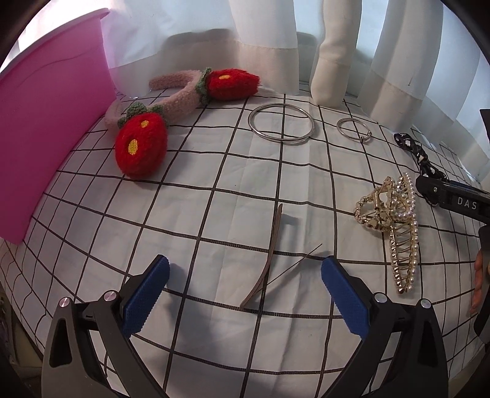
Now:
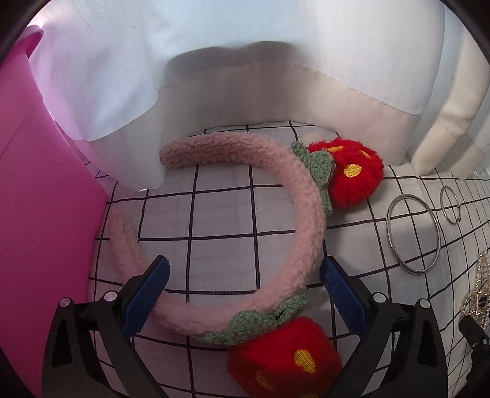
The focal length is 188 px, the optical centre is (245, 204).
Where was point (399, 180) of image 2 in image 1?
[287, 99]
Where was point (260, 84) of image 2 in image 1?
[211, 51]
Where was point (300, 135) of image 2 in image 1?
hidden
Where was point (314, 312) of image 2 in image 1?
[175, 136]
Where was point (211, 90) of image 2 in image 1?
[185, 54]
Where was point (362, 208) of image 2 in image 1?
[238, 103]
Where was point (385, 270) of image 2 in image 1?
[234, 128]
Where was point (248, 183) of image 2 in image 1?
hidden
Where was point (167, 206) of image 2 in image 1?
[142, 102]
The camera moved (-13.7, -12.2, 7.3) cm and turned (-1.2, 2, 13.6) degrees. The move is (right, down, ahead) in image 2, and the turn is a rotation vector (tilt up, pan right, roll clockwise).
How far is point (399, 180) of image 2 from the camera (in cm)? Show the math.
Match in image 1: (287, 99)
Lens distortion: too large to triangulate
Depth by eye ≈ 13.6 cm
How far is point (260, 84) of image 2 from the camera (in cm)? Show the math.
Match in image 1: (211, 51)
Lens distortion: too large to triangulate
Depth by eye ≈ 15.0 cm
